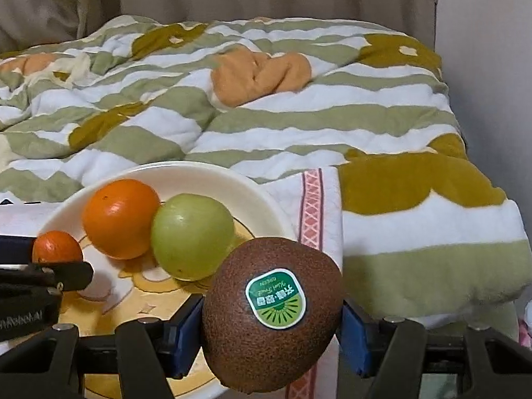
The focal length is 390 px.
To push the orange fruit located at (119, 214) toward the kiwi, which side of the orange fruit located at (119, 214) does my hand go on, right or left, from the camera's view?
Left
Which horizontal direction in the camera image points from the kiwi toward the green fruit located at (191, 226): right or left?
Left
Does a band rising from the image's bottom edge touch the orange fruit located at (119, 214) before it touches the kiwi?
No
